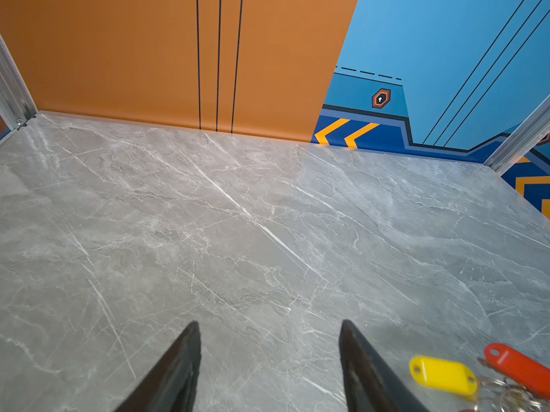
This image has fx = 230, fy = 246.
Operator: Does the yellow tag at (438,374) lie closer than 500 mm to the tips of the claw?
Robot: Yep
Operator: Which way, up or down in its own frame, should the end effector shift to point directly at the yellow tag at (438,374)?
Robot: Down
